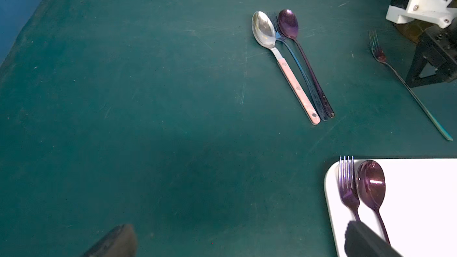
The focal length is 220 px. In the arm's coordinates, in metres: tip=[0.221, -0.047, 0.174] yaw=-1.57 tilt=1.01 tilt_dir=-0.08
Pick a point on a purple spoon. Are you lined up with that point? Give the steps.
Purple spoon: at (286, 19)
Where the gripper would land if lowered vertically: (221, 232)
Gap right in the image: about 0.098 m
Gap up in the image: about 0.301 m
Image right, in the arm's axes = (cos(yaw), sin(yaw)) = (cos(-1.57), sin(-1.57)) = (0.001, -1.000)
Image up, in the arm's axes = (-sin(yaw), cos(yaw)) = (1.000, 0.001)
Move = gap right * image right + gap up * image up = 0.098 * (0.001, -1.000) + 0.301 * (1.000, 0.001) = (0.301, -0.098) m
New position = tip + move = (0.221, -0.047) + (0.301, -0.098) = (0.522, -0.145) m
Length of the move = sqrt(0.301^2 + (-0.098)^2) = 0.317 m
Lined up (within 0.02 m)? 0.317 >= 0.02, so no
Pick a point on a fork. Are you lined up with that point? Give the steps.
Fork: at (347, 184)
Where the gripper would land if lowered vertically: (221, 232)
Gap right in the image: about 0.153 m
Gap up in the image: about 0.049 m
Image right, in the arm's axes = (cos(yaw), sin(yaw)) = (cos(-1.57), sin(-1.57)) = (0.001, -1.000)
Image up, in the arm's axes = (-sin(yaw), cos(yaw)) = (1.000, 0.001)
Move = gap right * image right + gap up * image up = 0.153 * (0.001, -1.000) + 0.049 * (1.000, 0.001) = (0.049, -0.153) m
New position = tip + move = (0.221, -0.047) + (0.049, -0.153) = (0.270, -0.200) m
Length of the move = sqrt(0.049^2 + (-0.153)^2) = 0.161 m
Lined up (within 0.02 m)? 0.161 >= 0.02, so no
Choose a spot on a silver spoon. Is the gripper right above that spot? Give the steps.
Silver spoon: at (262, 26)
Where the gripper would land if lowered vertically: (221, 232)
Gap right in the image: about 0.055 m
Gap up in the image: about 0.281 m
Image right, in the arm's axes = (cos(yaw), sin(yaw)) = (cos(-1.57), sin(-1.57)) = (0.001, -1.000)
Image up, in the arm's axes = (-sin(yaw), cos(yaw)) = (1.000, 0.001)
Move = gap right * image right + gap up * image up = 0.055 * (0.001, -1.000) + 0.281 * (1.000, 0.001) = (0.281, -0.055) m
New position = tip + move = (0.221, -0.047) + (0.281, -0.055) = (0.502, -0.102) m
Length of the move = sqrt(0.281^2 + (-0.055)^2) = 0.286 m
Lined up (within 0.02 m)? 0.286 >= 0.02, so no
